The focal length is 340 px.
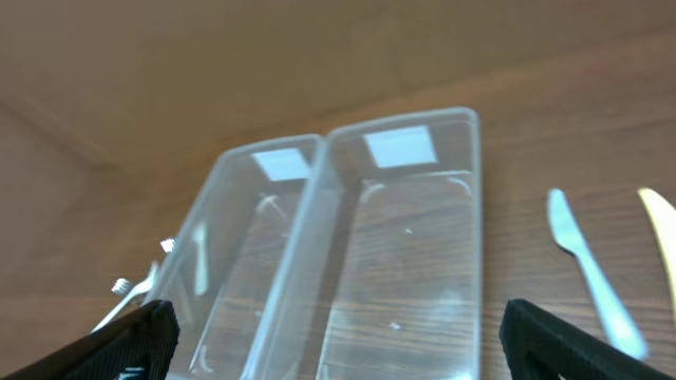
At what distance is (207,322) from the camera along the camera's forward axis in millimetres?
475

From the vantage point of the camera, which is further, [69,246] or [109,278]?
[69,246]

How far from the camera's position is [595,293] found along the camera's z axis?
30.4cm

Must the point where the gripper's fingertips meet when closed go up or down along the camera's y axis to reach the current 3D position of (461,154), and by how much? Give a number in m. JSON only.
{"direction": "up", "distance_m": 0.077}

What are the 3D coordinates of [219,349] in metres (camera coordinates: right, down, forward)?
(-0.149, 0.208, 0.438)

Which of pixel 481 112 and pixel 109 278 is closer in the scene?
pixel 481 112

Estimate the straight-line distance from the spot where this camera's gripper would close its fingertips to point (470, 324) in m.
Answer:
0.290

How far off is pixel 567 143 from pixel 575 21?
19.1 centimetres

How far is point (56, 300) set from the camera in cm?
67.0

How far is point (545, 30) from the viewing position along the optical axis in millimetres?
481

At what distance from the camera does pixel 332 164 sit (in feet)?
1.497

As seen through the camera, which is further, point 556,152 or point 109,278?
point 109,278

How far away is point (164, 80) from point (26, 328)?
54.6cm

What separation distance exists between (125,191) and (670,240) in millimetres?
979

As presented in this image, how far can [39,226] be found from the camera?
0.896 meters

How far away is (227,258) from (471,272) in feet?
1.179

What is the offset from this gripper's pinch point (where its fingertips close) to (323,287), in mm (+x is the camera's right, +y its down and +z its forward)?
(-14, 90, 336)

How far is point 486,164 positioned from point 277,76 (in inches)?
15.37

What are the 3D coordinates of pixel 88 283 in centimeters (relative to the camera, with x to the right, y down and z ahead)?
(-48.0, 18.5, 66.0)

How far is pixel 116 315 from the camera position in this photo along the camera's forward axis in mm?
563

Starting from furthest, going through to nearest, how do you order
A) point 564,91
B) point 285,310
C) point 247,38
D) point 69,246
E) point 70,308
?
1. point 69,246
2. point 70,308
3. point 247,38
4. point 564,91
5. point 285,310

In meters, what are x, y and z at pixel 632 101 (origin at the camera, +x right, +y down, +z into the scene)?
(0.355, -0.104, 0.406)

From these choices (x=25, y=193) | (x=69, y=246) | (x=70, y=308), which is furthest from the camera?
(x=25, y=193)

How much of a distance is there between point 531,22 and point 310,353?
0.526 metres

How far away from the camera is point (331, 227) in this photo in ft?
1.574

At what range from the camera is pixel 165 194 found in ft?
2.434

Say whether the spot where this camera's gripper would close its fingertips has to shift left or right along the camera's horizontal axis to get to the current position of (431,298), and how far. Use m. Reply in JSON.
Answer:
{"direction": "right", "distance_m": 0.103}
